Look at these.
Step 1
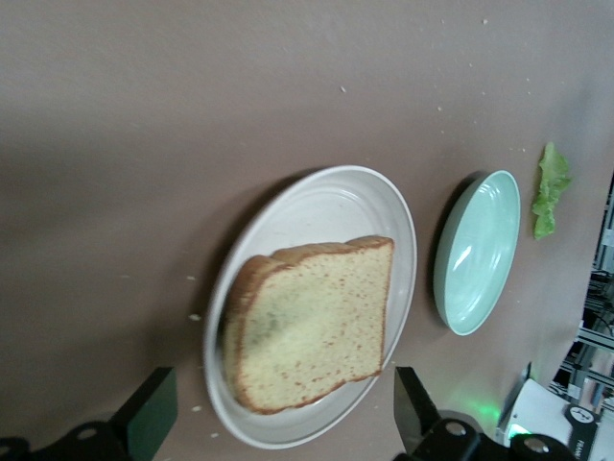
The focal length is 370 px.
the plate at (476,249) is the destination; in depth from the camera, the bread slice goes farther
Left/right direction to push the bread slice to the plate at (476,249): right.
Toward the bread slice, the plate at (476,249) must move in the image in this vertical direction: down.
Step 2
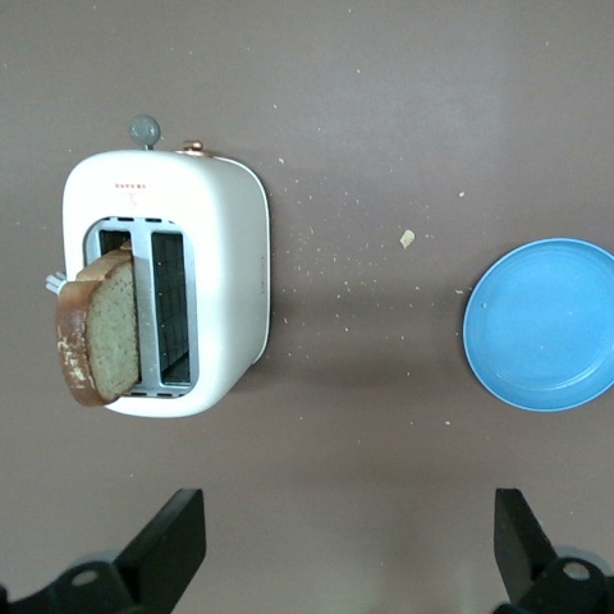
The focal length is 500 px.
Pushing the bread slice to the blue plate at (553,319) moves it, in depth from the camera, farther
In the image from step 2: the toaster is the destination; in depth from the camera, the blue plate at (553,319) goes closer
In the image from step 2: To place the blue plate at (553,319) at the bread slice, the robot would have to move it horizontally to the left in the image.
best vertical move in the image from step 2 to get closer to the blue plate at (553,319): up
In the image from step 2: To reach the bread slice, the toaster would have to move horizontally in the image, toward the left.
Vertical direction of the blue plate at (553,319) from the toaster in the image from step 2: down
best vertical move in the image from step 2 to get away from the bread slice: down
